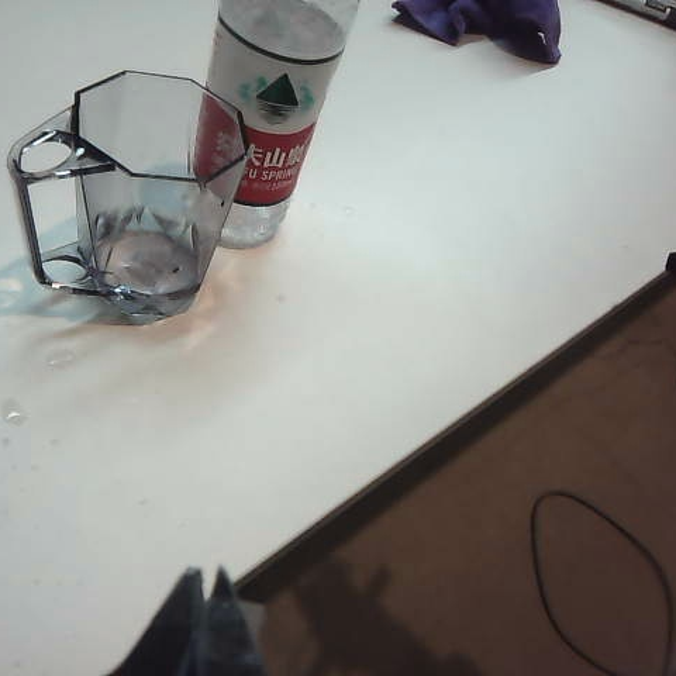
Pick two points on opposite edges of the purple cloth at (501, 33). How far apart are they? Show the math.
True size ≈ 13.6 cm
Edges: (420, 33), (559, 33)
Size in the image = 559 − 420 = 139 px
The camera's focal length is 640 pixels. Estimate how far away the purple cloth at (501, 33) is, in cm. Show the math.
Depth = focal length × true size / size in the image = 640 × 13.6 / 139 = 62.6 cm
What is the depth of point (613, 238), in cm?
50.3
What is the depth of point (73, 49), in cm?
49.3
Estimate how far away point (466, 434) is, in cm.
38.1
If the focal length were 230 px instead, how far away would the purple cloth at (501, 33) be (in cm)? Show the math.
Depth = focal length × true size / size in the image = 230 × 13.6 / 139 = 22.5 cm
